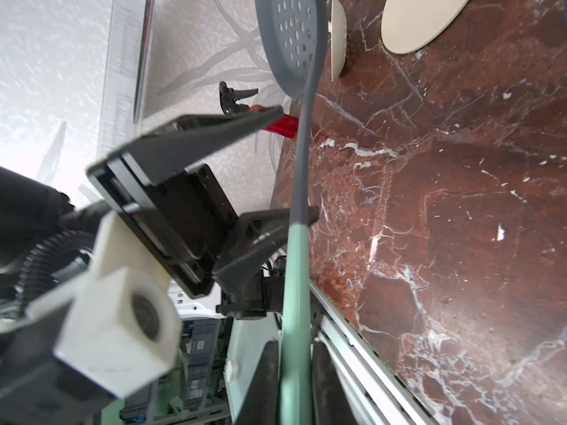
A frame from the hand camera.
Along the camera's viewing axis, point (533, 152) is 18.6 centimeters out.
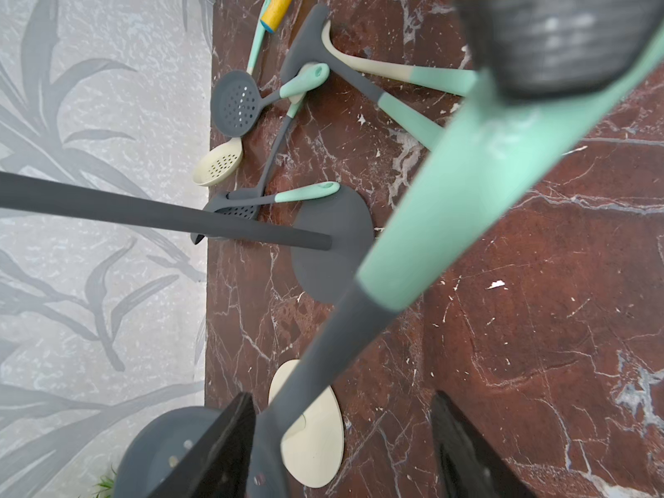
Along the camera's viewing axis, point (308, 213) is 37.7 centimeters out.
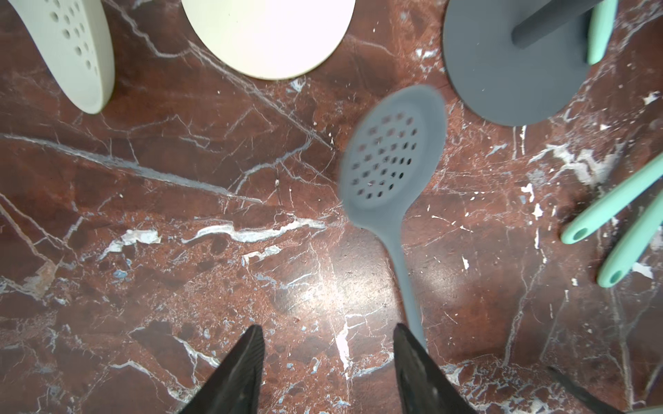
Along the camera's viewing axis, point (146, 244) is 20.3 centimeters out.
